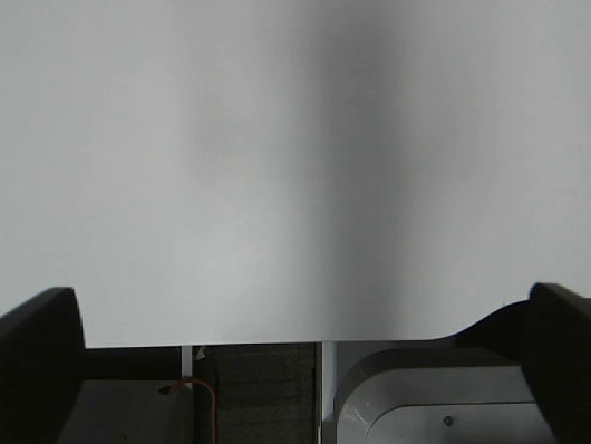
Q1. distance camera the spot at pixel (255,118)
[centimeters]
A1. About 29.7 centimeters

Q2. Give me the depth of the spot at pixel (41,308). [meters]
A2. About 0.107 meters

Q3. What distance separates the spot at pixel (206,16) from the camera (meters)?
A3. About 0.284 meters

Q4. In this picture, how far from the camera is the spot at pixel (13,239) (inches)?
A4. About 12.2 inches

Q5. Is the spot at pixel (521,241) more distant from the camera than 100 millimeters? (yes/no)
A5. Yes

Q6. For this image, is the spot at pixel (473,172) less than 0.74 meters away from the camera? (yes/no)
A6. Yes

